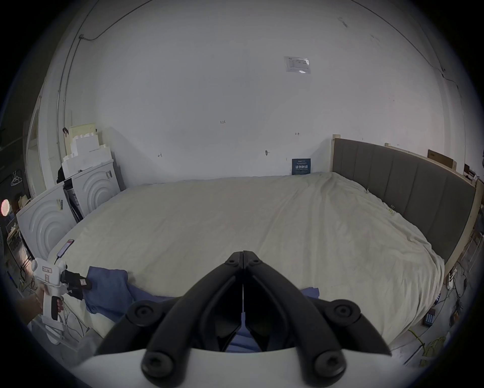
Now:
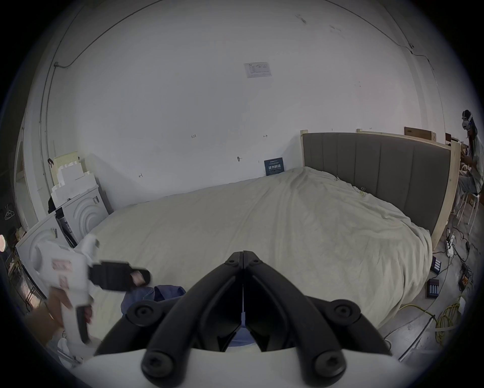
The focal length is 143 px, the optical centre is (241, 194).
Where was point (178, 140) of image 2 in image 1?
[205, 124]
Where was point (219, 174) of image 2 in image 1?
[243, 165]
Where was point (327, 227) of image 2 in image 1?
[359, 241]
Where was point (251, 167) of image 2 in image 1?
[278, 164]
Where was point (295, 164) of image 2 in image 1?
[323, 168]
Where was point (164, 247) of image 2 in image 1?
[183, 238]
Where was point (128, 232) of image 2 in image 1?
[141, 214]
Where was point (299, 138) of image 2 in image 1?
[330, 141]
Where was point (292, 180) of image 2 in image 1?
[321, 185]
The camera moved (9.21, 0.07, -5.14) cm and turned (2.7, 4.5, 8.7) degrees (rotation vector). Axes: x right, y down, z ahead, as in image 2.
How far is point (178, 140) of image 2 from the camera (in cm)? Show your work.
Match in image 1: (205, 124)
Lens distortion: too large to triangulate
Depth by eye ≈ 112.4 cm
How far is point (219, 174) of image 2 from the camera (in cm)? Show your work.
Match in image 1: (243, 165)
Lens distortion: small
With the camera's turn undone = (243, 165) rotated by (-2.7, -4.5, -8.7) degrees = (228, 173)
Disparity in x = 228 − 219 = 9 px, too small to triangulate
Depth by eye ≈ 126.3 cm
